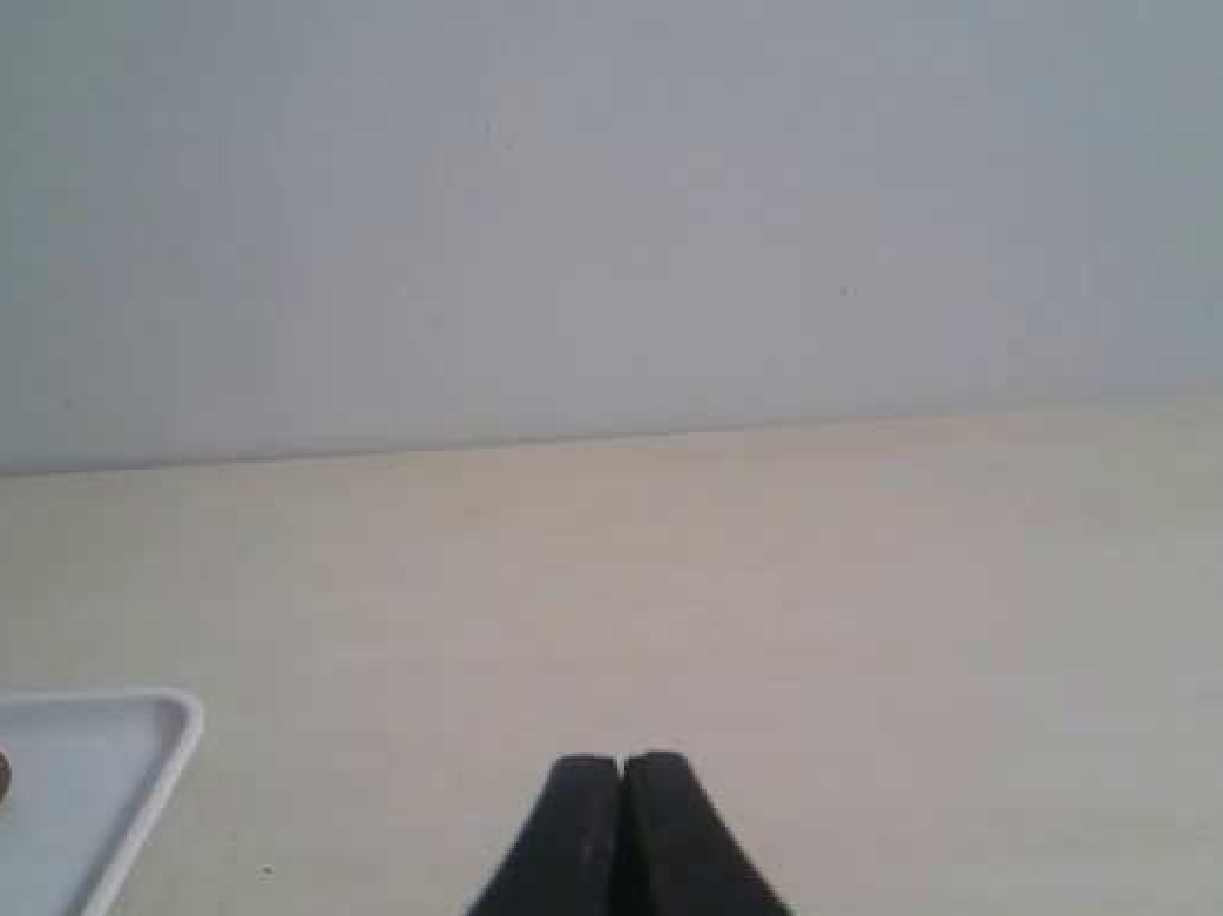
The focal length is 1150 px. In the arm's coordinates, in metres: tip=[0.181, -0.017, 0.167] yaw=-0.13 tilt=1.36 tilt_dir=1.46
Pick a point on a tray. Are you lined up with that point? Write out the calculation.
Tray: pixel (73, 799)
Spot straight below the gripper: below the picture
Offset right in the picture ≈ -0.219 m
Offset up in the picture ≈ 0.232 m
Picture right, in the arm's axes = (cos(yaw), sin(yaw)) = (cos(-0.13), sin(-0.13)) = (0.992, -0.130)
Picture up, in the arm's axes = (-sin(yaw), cos(yaw)) = (0.130, 0.992)
Move = offset right * picture right + offset up * picture up = -0.219 * (0.992, -0.130) + 0.232 * (0.130, 0.992) = (-0.187, 0.259) m
Target = tip + move = (0.181, -0.017) + (-0.187, 0.259) = (-0.006, 0.242) m
Length of the move = sqrt((-0.187)^2 + 0.259^2) = 0.319 m
Lined up (within 0.02 m)? 0.319 >= 0.02, so no
